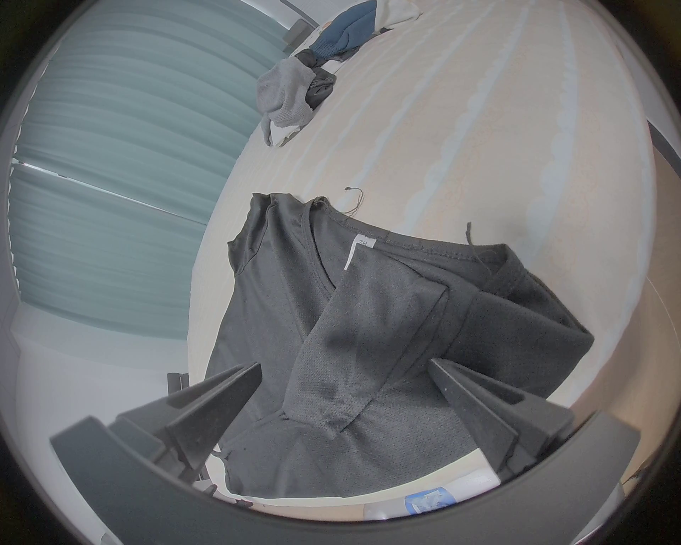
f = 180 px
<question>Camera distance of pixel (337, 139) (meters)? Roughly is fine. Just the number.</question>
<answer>0.21</answer>
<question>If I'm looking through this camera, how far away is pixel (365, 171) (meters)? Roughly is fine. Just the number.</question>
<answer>0.17</answer>
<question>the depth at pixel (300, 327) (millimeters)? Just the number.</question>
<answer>153</answer>
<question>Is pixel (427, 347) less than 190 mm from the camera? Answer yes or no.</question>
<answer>yes</answer>
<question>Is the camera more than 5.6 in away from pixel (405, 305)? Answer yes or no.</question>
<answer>no</answer>
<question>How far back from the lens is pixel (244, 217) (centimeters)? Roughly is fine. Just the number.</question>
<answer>40</answer>
